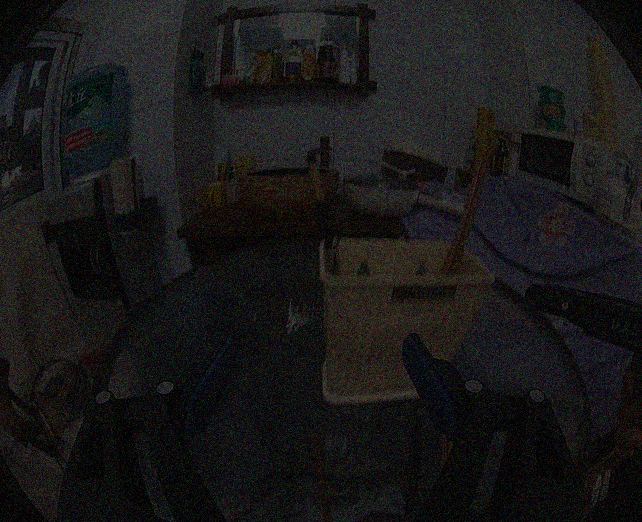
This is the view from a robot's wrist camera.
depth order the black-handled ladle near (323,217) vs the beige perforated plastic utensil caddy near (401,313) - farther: the black-handled ladle
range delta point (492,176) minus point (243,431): 26.1 inches
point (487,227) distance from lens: 28.1 inches
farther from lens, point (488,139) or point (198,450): point (488,139)
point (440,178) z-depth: 37.5 inches
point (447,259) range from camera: 8.6 inches
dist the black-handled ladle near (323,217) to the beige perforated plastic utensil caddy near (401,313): 4.0 inches
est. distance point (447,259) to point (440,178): 36.6 inches
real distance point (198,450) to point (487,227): 37.4 inches
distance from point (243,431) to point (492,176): 48.8 inches
